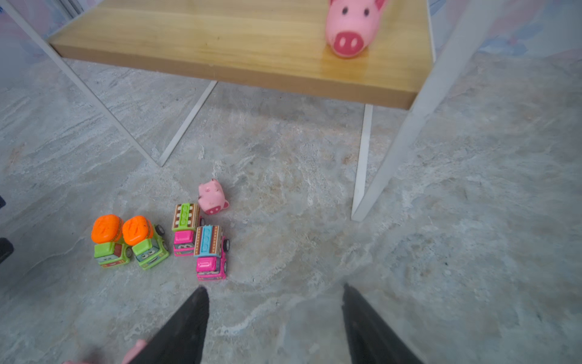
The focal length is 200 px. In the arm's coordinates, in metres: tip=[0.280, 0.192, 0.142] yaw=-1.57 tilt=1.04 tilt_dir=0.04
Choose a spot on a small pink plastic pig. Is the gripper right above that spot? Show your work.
Small pink plastic pig: pixel (352, 25)
Where the gripper would land: (283, 310)
Offset right in the image ≈ 0.048 m
Offset up in the image ≈ 0.117 m
Image right, in the arm's axes = (cos(yaw), sin(yaw)) = (cos(-1.57), sin(-1.57)) = (0.001, -1.000)
Image up, in the arm's axes = (-sin(yaw), cos(yaw)) = (1.000, 0.001)
Move = offset right × image right + offset up × image up = 0.048 × (0.001, -1.000) + 0.117 × (1.000, 0.001) = (0.117, -0.048) m
Target = tip + move = (0.280, 0.192) + (0.117, -0.048) = (0.397, 0.144) m
Length of the move = √(0.117² + (-0.048)²) = 0.126 m
Lined up (within 0.02 m)? 0.126 ≥ 0.02, so no
